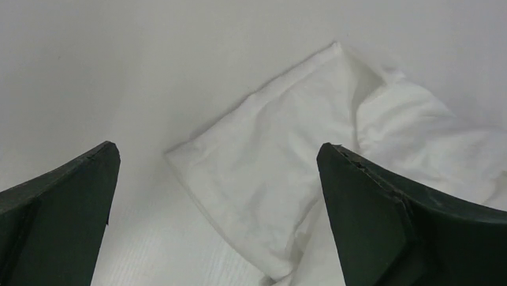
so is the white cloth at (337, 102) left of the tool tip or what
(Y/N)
N.

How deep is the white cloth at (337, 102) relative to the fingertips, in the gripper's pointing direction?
17.3 centimeters.

